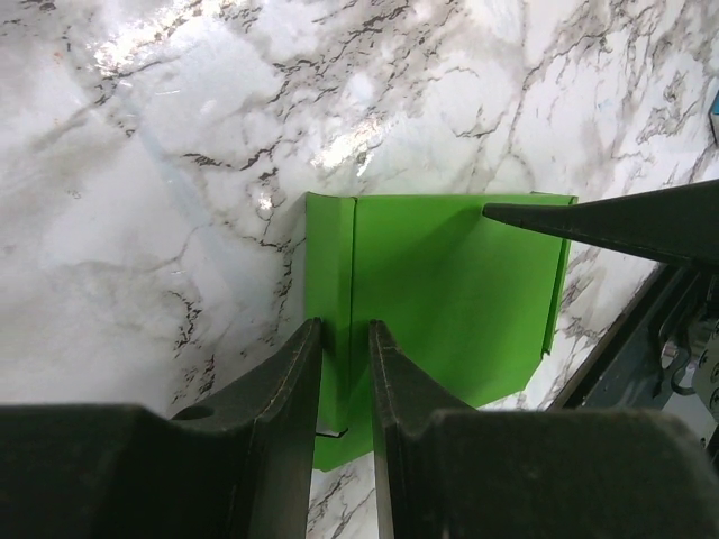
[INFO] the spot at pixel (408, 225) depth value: 14.8cm.
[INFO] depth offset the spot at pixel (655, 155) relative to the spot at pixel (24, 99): 19.8cm.
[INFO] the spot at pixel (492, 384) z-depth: 20.2cm.
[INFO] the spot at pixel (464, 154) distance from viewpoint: 19.3cm.
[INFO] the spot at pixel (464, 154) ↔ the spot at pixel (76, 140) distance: 14.4cm.
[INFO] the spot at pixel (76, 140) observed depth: 11.1cm.
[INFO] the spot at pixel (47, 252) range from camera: 11.2cm.
